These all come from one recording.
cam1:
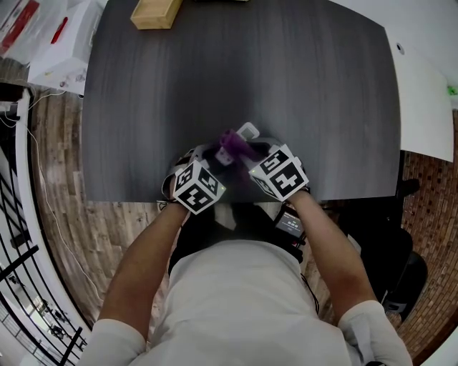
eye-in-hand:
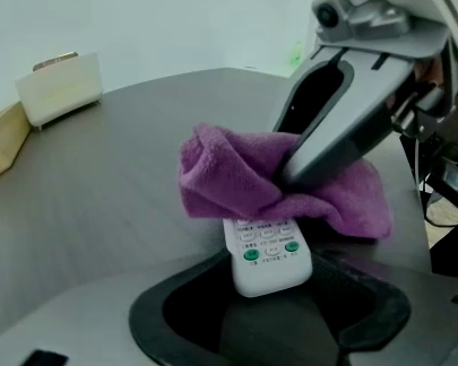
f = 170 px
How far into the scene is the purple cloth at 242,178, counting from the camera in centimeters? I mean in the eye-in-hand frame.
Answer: 8.3
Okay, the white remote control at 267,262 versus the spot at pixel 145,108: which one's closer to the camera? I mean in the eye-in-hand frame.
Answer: white remote control at 267,262
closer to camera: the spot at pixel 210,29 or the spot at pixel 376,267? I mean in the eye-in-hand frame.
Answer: spot at pixel 376,267
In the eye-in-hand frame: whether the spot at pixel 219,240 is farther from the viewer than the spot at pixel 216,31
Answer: no
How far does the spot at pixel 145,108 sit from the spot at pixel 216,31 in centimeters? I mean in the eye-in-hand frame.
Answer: 62.0
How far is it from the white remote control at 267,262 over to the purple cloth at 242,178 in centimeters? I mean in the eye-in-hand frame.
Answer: 4.8
